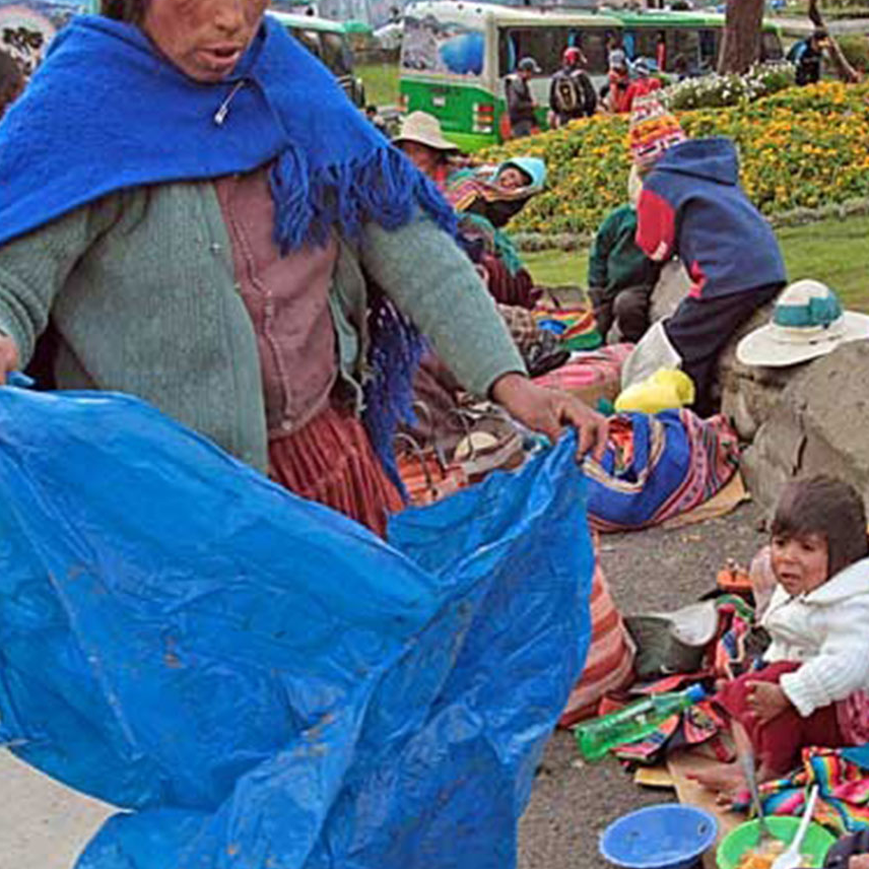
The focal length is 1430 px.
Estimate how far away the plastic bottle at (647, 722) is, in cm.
346.1
